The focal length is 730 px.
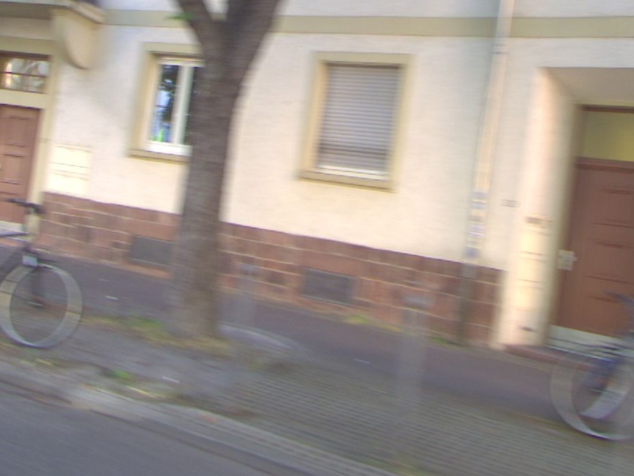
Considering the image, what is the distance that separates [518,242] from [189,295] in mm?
4309

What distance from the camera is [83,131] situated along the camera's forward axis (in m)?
11.7

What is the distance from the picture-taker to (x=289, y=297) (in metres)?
10.3

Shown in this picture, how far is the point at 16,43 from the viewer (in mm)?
12135

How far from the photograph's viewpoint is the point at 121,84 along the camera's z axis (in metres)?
11.5

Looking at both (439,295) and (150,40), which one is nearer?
(439,295)

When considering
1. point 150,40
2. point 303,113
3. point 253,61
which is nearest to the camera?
point 253,61

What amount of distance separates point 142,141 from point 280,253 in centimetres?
308

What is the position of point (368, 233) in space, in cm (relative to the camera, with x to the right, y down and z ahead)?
(69, -7, 995)

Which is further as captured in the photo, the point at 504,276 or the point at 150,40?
the point at 150,40

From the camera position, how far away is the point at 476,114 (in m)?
9.34

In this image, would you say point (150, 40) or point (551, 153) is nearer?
point (551, 153)

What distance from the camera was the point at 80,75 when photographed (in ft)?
38.8

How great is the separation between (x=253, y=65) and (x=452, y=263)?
392cm

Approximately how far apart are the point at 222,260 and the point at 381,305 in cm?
329

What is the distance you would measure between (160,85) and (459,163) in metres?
5.15

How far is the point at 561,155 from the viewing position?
9319 millimetres

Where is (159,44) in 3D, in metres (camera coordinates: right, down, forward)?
(-2.50, -2.95, 11.27)

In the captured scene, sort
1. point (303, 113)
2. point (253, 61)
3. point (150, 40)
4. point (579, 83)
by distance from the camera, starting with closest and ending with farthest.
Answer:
point (253, 61) < point (579, 83) < point (303, 113) < point (150, 40)

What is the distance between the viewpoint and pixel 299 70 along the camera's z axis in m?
10.4

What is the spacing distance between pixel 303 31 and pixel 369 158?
204cm

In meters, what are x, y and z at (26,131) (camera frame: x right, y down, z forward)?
(-5.09, -1.79, 12.37)

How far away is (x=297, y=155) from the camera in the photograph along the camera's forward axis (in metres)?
10.4
